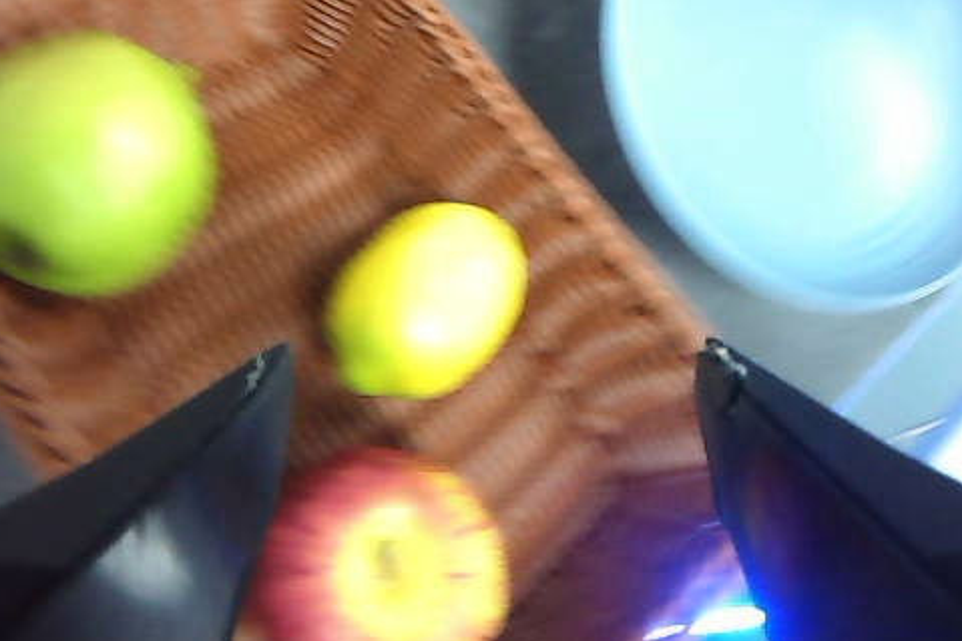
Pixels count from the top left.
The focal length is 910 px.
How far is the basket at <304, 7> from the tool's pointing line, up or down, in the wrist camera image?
up by 11 millimetres
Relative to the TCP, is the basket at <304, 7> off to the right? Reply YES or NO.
NO
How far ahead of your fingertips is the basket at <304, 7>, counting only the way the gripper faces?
256 millimetres
